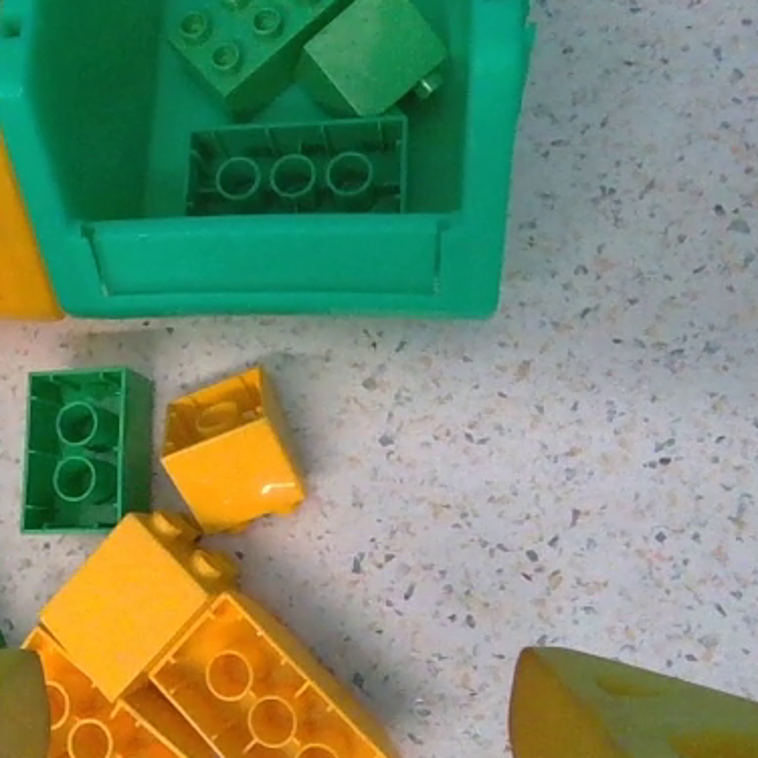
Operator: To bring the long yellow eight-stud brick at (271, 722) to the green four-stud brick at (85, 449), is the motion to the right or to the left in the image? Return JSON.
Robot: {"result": "left"}
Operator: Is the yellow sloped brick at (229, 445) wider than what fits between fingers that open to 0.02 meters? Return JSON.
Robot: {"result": true}
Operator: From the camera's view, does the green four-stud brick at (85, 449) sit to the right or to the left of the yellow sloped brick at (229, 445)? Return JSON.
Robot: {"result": "left"}
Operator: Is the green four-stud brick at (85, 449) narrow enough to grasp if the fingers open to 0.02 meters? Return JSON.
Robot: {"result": false}
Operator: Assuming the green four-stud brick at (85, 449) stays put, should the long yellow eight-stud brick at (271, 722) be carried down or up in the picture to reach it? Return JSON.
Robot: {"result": "up"}
